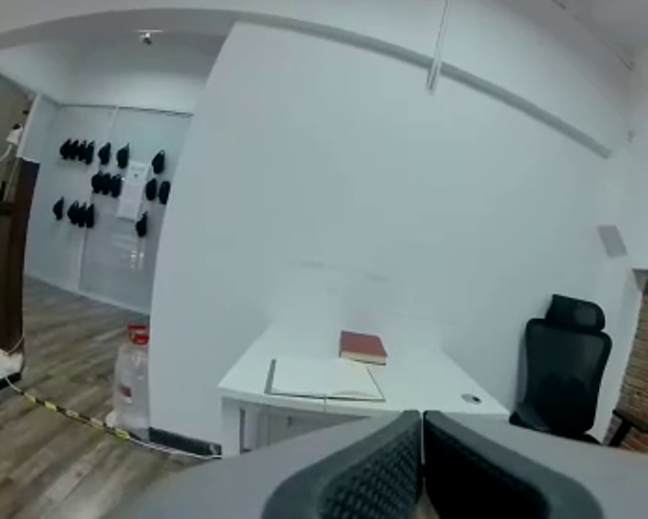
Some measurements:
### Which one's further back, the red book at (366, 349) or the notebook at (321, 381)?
red book

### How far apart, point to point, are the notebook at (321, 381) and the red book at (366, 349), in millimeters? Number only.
280

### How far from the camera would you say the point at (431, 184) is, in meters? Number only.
1.190

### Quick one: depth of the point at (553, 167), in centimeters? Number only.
115.4

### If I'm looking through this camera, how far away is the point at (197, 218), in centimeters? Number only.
124.4

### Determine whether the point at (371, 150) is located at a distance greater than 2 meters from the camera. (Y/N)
N

